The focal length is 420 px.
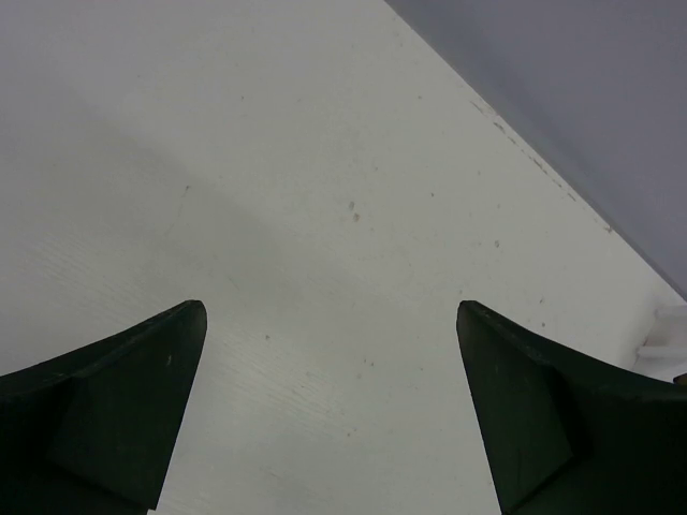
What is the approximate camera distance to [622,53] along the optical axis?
1.425 feet

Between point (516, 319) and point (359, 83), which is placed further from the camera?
point (516, 319)

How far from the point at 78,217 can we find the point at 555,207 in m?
0.516

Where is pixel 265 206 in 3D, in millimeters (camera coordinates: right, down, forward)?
(-68, -43, 334)

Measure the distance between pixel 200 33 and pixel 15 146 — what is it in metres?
0.163

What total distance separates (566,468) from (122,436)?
9.5 centimetres

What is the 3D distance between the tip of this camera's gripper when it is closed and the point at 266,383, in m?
0.178

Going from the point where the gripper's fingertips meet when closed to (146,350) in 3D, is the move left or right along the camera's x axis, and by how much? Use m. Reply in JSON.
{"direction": "left", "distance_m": 0.044}

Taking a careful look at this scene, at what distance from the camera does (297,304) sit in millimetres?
330

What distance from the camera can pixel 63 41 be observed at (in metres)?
0.286

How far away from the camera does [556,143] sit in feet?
1.785

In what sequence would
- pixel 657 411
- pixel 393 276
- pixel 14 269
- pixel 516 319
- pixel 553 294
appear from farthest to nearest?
1. pixel 553 294
2. pixel 516 319
3. pixel 393 276
4. pixel 14 269
5. pixel 657 411

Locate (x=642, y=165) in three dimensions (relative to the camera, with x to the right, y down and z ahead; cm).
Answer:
(37.4, -12.2, 53.0)

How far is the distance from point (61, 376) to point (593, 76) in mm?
554

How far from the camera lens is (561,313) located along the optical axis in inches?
19.55

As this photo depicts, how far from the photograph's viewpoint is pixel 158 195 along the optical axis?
0.295 m

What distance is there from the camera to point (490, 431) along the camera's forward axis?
11.7 centimetres

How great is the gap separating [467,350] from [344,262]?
0.226 m

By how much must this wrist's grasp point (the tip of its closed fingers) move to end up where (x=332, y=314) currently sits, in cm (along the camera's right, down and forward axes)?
(-0.7, 2.0, 19.5)

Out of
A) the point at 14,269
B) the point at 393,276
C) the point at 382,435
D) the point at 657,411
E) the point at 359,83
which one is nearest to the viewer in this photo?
the point at 657,411

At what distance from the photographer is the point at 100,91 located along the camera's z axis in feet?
0.952

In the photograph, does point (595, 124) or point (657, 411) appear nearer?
point (657, 411)

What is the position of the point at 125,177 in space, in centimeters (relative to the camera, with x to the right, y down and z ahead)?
(-15.6, -5.8, 28.7)

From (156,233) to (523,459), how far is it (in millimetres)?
269

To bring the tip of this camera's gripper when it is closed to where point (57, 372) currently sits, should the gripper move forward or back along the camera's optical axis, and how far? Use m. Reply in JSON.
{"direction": "back", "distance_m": 0.065}

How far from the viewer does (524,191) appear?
50.9cm

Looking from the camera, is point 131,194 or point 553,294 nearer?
point 131,194
